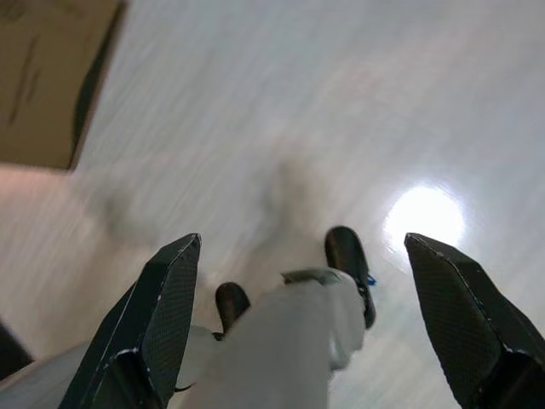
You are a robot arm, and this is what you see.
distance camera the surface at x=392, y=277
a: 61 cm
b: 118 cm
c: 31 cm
a
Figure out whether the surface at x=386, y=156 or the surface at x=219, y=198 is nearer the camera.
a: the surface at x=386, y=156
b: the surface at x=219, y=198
a
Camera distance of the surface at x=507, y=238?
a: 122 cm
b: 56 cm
b
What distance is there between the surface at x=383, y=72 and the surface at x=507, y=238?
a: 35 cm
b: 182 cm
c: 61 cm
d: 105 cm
a
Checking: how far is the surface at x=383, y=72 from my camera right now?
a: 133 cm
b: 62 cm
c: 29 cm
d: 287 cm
b
